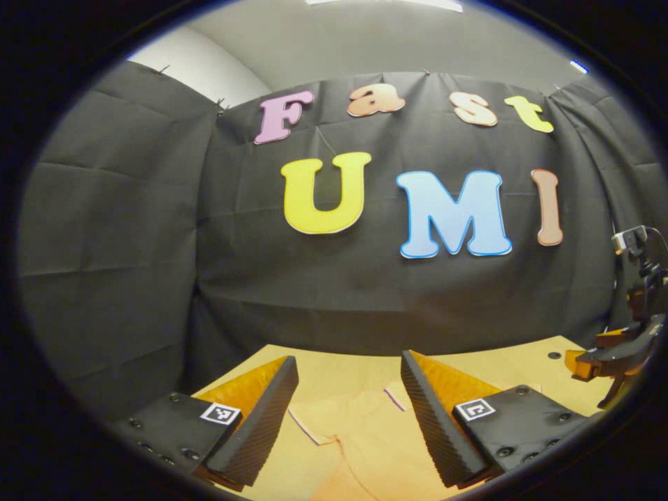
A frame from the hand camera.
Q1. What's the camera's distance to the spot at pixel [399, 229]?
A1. roughly 65.6 cm

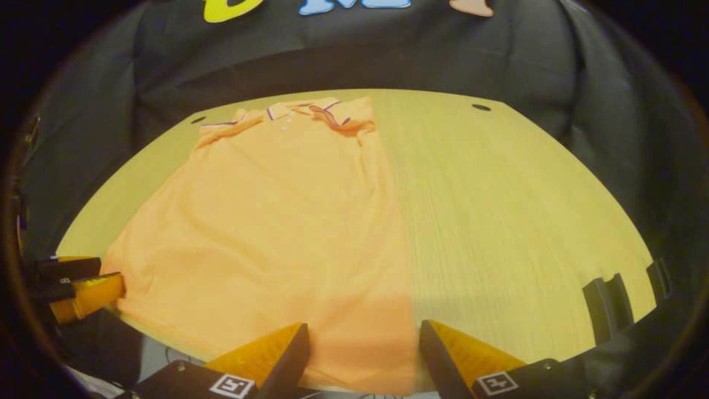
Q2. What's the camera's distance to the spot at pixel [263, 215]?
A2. roughly 23.1 cm

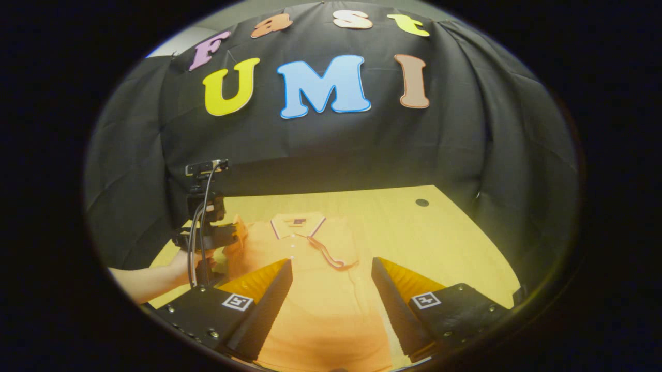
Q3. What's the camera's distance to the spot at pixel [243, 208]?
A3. roughly 59.0 cm

